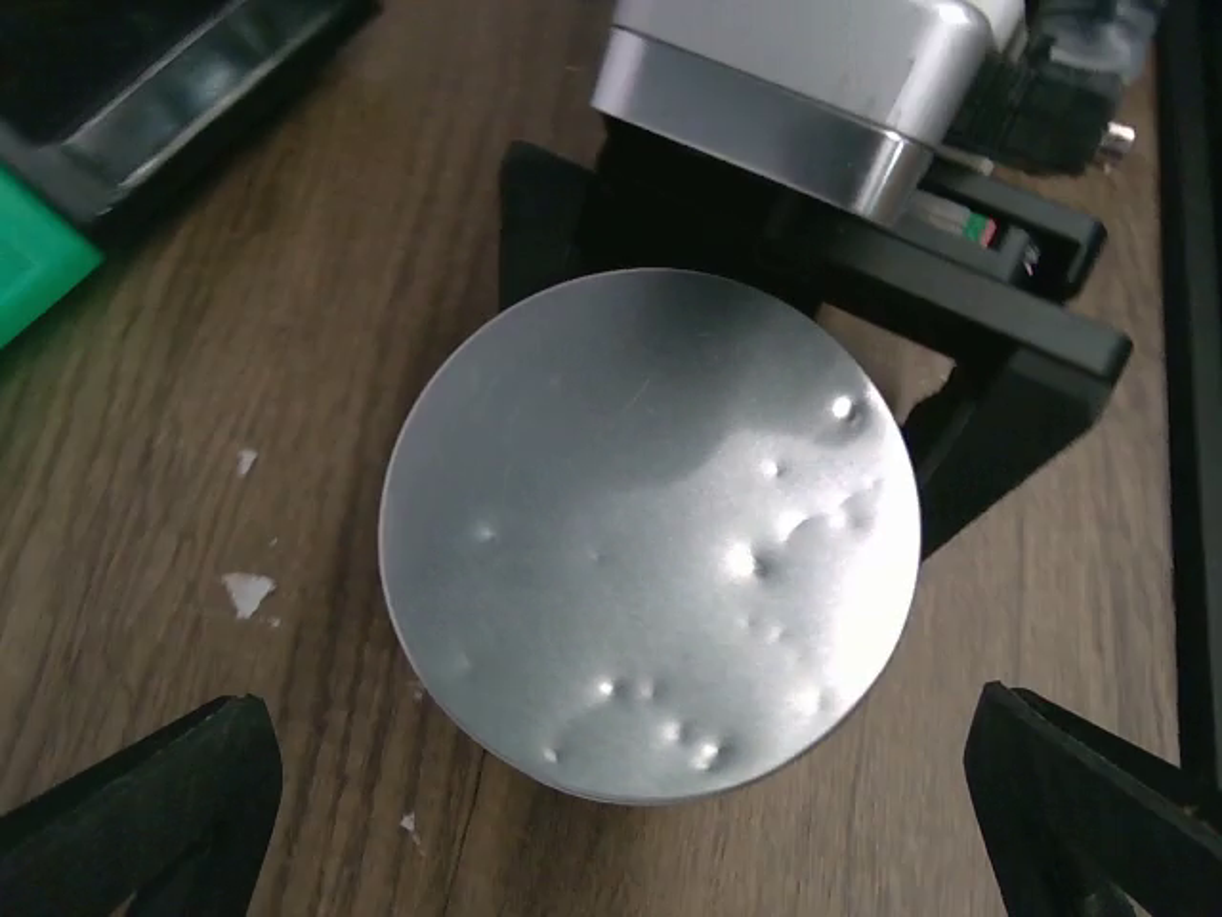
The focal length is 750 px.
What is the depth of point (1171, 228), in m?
0.235
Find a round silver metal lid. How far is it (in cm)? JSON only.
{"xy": [652, 545], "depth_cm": 11.7}
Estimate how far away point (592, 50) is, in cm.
26.7
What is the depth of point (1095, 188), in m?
0.241
